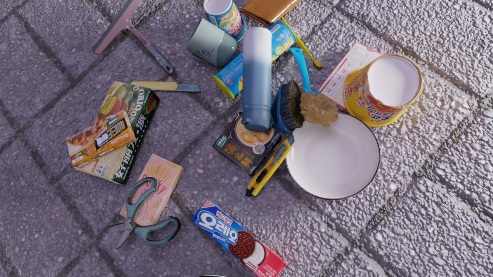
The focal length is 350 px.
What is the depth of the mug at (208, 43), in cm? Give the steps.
Edges: (192, 33), (232, 59)
Actual size parallel to the image plane ≈ 11.6 cm
Apparent size = √((232 - 192)² + (59 - 33)²) = 48 px
Depth = focal length × actual size / apparent size = 350 × 11.6 / 48 = 84.6 cm
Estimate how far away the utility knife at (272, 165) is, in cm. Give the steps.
Edges: (293, 135), (246, 196)
Actual size parallel to the image plane ≈ 16.3 cm
Apparent size = √((293 - 246)² + (196 - 135)²) = 77 px
Depth = focal length × actual size / apparent size = 350 × 16.3 / 77 = 74.1 cm
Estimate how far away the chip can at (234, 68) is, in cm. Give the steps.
Edges: (220, 89), (290, 28)
Actual size parallel to the image plane ≈ 22.1 cm
Apparent size = √((290 - 220)² + (89 - 28)²) = 93 px
Depth = focal length × actual size / apparent size = 350 × 22.1 / 93 = 83.2 cm
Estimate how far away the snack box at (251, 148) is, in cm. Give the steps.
Edges: (228, 125), (270, 156)
Actual size parallel to the image plane ≈ 11.6 cm
Apparent size = √((270 - 228)² + (156 - 125)²) = 52 px
Depth = focal length × actual size / apparent size = 350 × 11.6 / 52 = 78.1 cm
